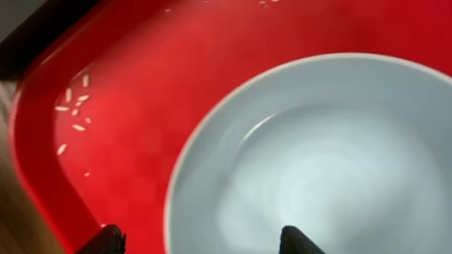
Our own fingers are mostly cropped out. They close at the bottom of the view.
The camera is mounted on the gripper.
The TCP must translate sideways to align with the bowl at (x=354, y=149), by 66 mm to the right.
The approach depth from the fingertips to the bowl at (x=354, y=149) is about 65 mm.
